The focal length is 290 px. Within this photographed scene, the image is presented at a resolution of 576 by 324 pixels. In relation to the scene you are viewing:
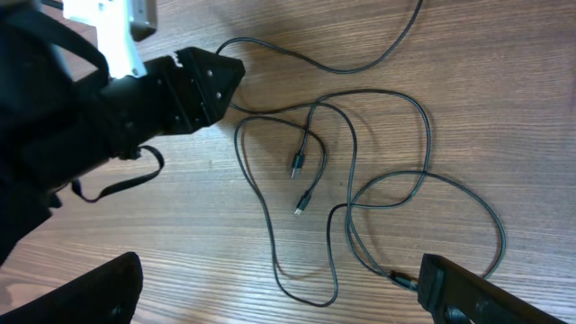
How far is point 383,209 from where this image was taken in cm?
32.4

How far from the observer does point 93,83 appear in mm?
207

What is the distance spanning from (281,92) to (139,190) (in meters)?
0.261

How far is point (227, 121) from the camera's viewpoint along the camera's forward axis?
367 millimetres

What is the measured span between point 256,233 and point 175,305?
19.8 centimetres

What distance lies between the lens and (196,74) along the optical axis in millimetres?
240

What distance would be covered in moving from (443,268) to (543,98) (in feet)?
0.899

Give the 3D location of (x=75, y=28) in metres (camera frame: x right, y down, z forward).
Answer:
(-0.304, -0.193, 0.419)

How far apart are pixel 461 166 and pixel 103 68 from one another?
0.329 meters

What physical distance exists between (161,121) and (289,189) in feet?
0.556

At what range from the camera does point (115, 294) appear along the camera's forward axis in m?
0.080

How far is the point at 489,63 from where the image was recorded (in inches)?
10.66

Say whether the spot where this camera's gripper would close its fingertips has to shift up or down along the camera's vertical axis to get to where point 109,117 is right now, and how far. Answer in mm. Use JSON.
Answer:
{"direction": "up", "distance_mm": 67}

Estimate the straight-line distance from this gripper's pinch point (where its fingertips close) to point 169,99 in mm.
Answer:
189

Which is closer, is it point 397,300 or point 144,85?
point 144,85

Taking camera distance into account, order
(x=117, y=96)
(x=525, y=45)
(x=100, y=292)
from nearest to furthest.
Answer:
(x=100, y=292) → (x=117, y=96) → (x=525, y=45)

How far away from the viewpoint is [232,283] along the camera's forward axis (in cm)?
40.7

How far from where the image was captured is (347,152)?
0.326m

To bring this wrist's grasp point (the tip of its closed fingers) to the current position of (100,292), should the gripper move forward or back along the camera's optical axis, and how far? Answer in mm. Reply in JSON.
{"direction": "back", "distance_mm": 22}

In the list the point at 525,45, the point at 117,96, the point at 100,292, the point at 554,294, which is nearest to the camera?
the point at 100,292

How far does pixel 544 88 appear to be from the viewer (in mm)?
261

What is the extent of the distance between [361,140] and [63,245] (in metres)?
0.537

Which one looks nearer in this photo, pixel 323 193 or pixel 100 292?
pixel 100 292

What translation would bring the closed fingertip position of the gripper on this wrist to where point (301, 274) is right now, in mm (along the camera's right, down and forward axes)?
(22, 108, 276)

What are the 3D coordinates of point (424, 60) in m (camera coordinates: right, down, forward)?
(0.138, -0.100, 0.287)

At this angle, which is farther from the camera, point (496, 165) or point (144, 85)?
point (496, 165)

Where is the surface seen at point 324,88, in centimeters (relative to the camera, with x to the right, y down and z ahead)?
(4.4, -8.1, 32.3)
